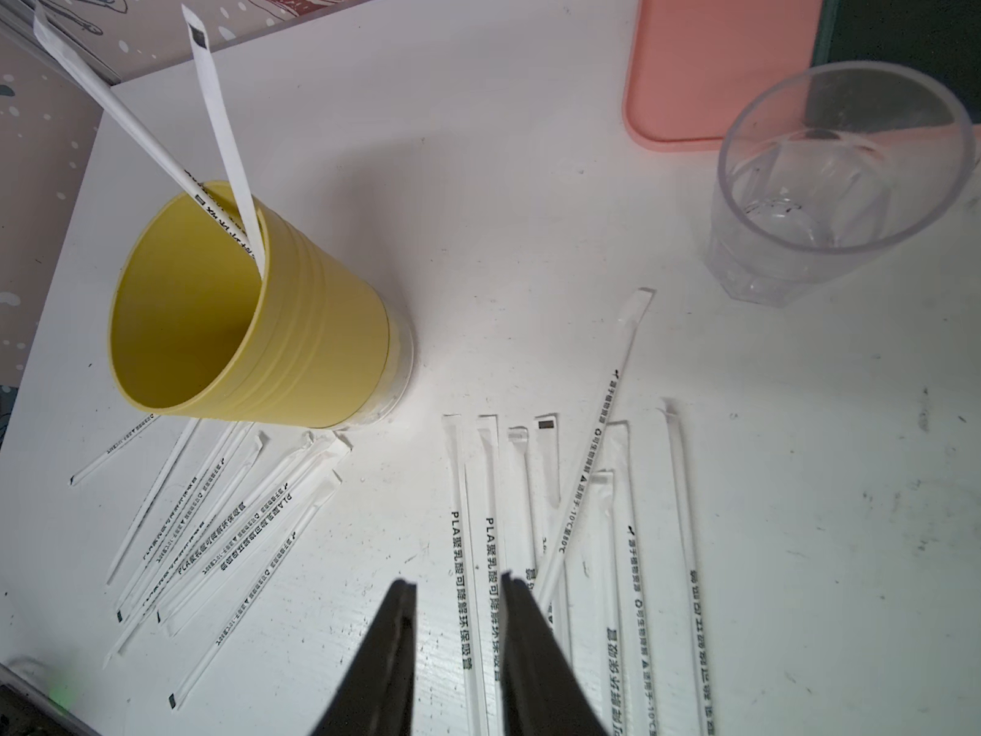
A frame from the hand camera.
Measured along the approach axis, the fingertips are short of the pink tray at (715, 76) by 28 cm.
In this image, the pink tray at (715, 76) sits on the gripper's right.
In the camera picture, the jaws need to travel toward the pink tray at (715, 76) by going up.
